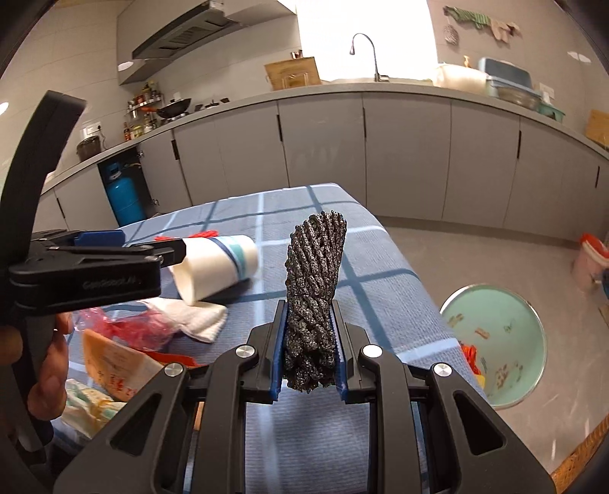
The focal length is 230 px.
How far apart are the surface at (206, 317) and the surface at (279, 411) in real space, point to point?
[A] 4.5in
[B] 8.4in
[A] 4.5in
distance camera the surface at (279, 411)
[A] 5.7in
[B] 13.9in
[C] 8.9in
[A] 5.7in
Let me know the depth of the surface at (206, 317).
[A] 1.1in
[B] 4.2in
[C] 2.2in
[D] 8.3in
[D] 8.3in
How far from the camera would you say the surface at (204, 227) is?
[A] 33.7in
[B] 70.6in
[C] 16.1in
[C] 16.1in
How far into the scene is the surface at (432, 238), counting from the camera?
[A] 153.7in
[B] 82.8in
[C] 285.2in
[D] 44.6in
[D] 44.6in
